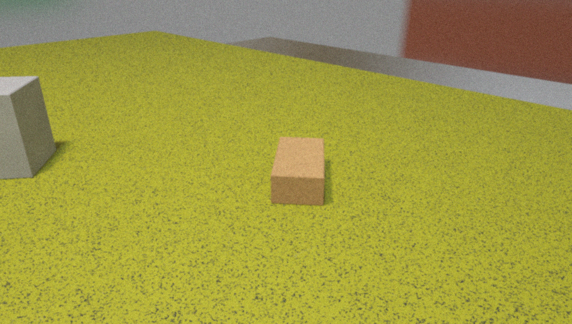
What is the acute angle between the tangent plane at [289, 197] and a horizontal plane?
90°

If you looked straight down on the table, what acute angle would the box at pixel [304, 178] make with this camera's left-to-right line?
86°

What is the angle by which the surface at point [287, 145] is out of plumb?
90°

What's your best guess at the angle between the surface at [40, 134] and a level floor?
90°

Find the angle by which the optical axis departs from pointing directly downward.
65°

